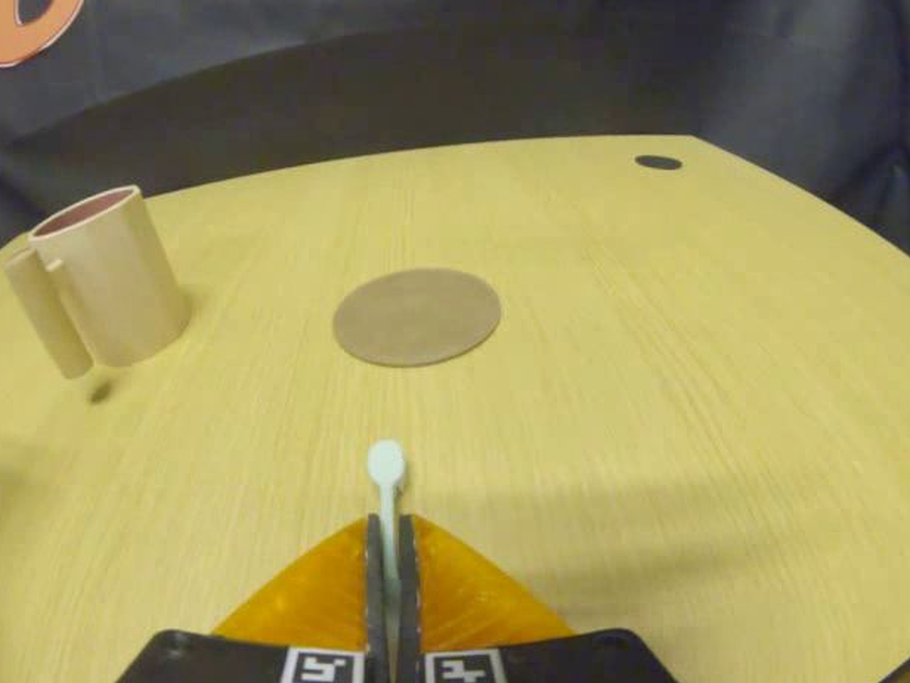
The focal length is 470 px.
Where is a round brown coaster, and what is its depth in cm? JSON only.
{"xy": [417, 315], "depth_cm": 26.5}
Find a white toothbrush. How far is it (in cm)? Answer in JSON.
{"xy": [386, 476], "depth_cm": 16.2}
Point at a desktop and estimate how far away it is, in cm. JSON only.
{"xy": [702, 367], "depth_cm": 19.3}
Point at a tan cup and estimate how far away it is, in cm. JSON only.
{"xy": [108, 274], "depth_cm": 23.2}
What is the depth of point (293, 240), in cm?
39.4
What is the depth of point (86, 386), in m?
0.25
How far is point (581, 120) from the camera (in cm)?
55.2
